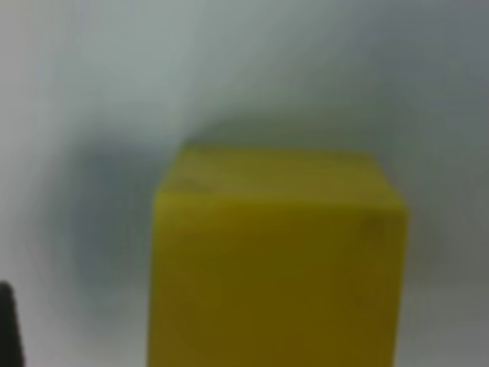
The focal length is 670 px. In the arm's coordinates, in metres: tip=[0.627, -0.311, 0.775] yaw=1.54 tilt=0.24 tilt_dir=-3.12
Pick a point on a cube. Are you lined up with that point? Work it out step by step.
Cube: pixel (276, 275)
Spot straight below the gripper: (256, 312)
Gap right in the picture ≈ 0.004 m
Gap up in the picture ≈ 0.010 m
Picture right, in the arm's axes = (cos(yaw), sin(yaw)) = (cos(1.54), sin(1.54)) = (0.031, 1.000)
Picture up, in the arm's axes = (-sin(yaw), cos(yaw)) = (-1.000, 0.031)
Move = gap right × picture right + gap up × picture up = 0.004 × (0.031, 1.000) + 0.010 × (-1.000, 0.031) = (-0.010, 0.004) m
New position = tip + move = (0.627, -0.311) + (-0.010, 0.004) = (0.617, -0.307) m
Length of the move = √((-0.010)² + 0.004²) = 0.011 m
Lined up (within 0.02 m)? 0.011 < 0.02, so yes
